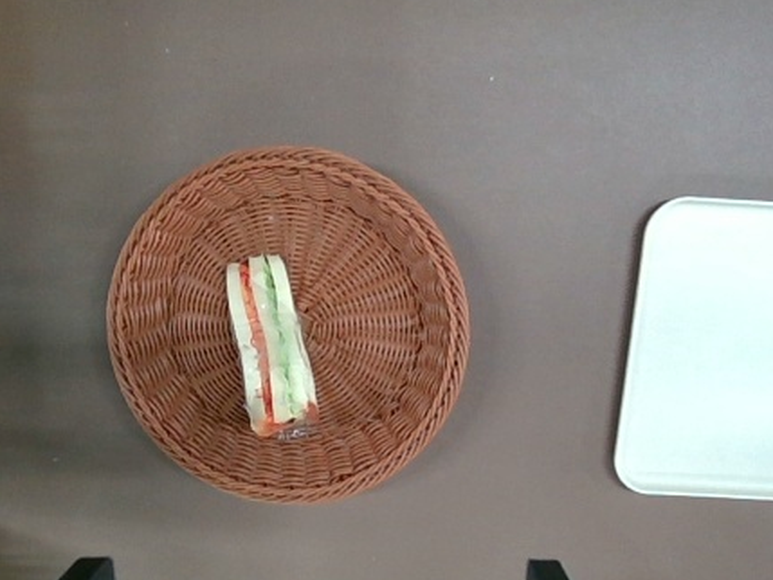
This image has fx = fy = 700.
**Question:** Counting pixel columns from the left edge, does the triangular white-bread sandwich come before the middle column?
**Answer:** Yes.

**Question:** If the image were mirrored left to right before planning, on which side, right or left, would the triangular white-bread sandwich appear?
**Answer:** Right.

